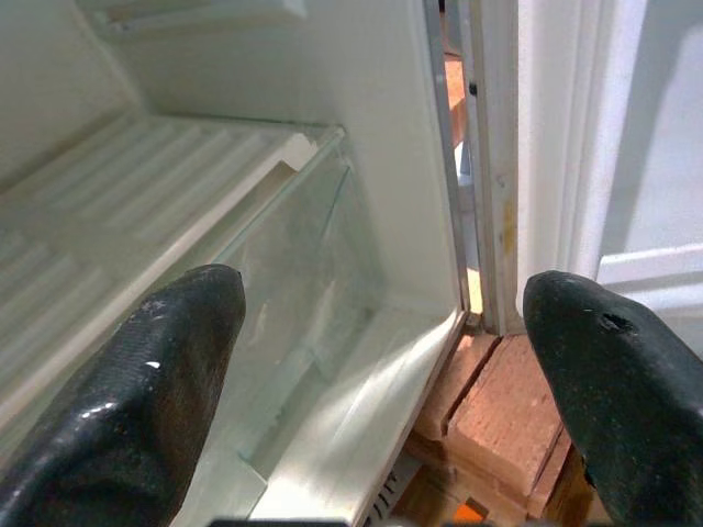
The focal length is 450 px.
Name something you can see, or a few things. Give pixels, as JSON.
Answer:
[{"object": "glass crisper cover", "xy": [296, 276]}]

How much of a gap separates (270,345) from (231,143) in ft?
0.558

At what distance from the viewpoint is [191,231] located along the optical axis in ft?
0.953

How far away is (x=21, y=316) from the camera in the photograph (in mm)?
265

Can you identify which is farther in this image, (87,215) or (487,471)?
(487,471)

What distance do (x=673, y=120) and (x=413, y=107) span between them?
0.186 m

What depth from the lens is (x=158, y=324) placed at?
68 millimetres

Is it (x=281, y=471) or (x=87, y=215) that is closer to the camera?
(x=87, y=215)

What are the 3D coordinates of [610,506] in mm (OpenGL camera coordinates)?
(42, -40, -72)

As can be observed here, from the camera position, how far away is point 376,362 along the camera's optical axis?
46.8 centimetres

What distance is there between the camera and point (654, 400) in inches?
2.41

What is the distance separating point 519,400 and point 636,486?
433 mm

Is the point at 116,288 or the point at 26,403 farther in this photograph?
the point at 116,288

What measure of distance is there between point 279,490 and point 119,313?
23.3 cm

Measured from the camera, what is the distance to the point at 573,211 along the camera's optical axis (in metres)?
0.280

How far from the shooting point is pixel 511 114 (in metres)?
0.294

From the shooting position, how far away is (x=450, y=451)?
49.9 cm

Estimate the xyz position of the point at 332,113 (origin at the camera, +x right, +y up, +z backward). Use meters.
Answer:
(-0.018, 0.123, -0.371)
